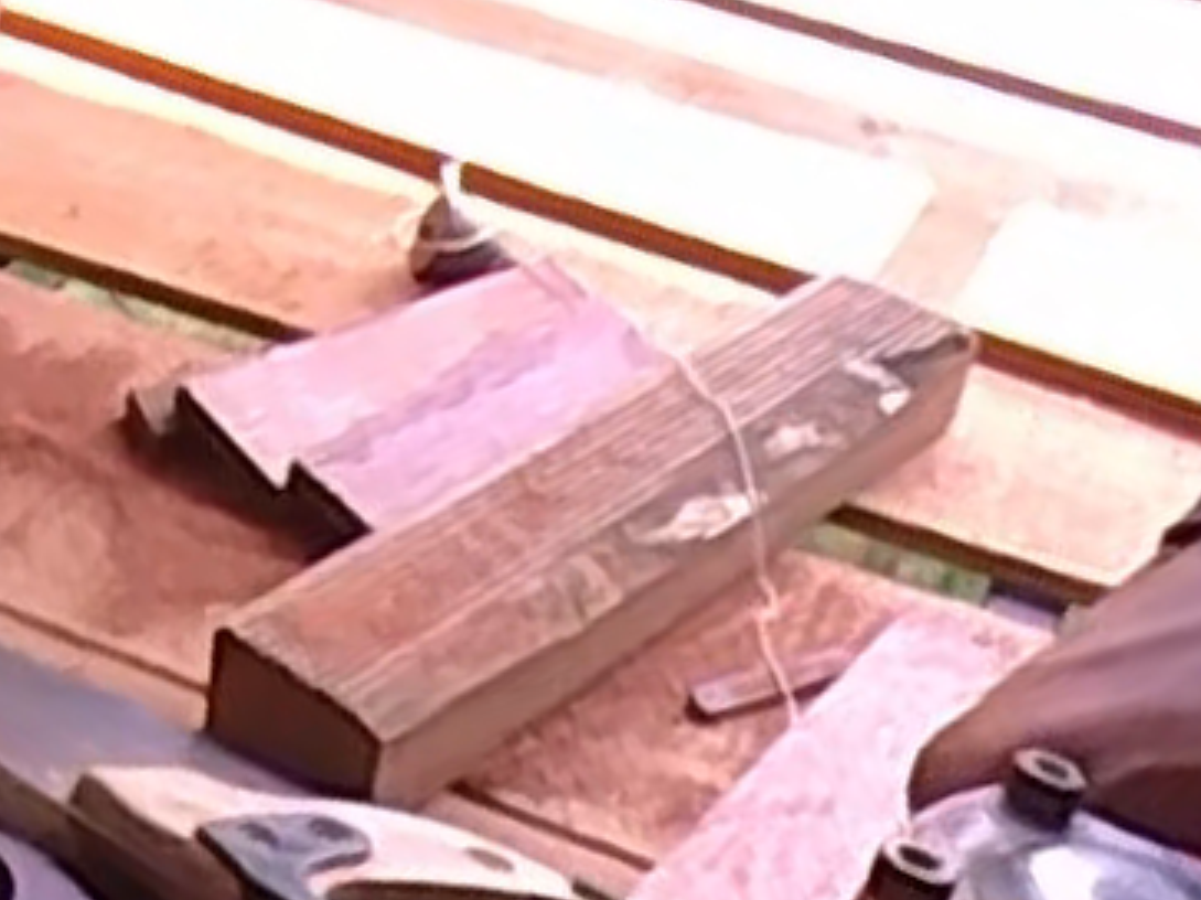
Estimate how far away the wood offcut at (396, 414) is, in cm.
89.1
